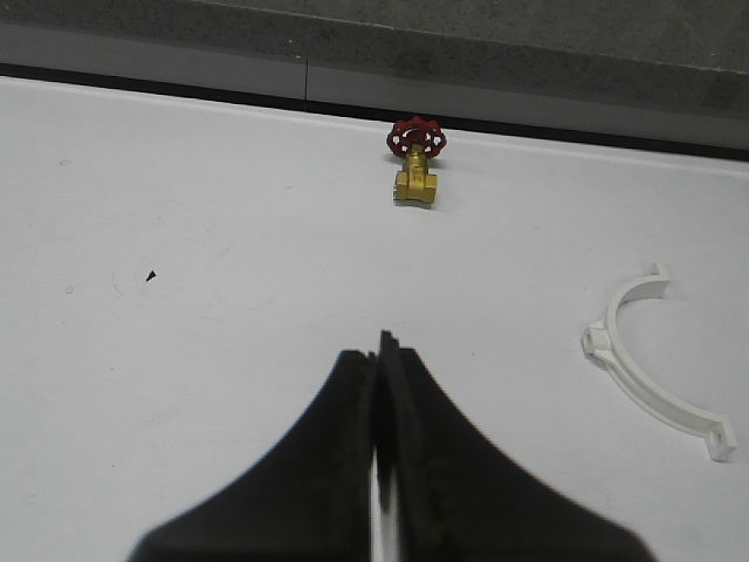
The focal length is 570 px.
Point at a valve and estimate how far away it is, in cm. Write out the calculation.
Location: (417, 139)
Edge pixels: (410, 200), (419, 117)
Apparent size = sqrt((419 - 410)**2 + (200 - 117)**2) = 83 px
True size ~ 7.2 cm
Distance from the camera = focal length * true size / apparent size = 570 * 7.2 / 83 = 49.4 cm
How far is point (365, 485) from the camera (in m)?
0.07
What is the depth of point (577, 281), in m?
0.45
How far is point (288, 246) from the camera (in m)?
0.44
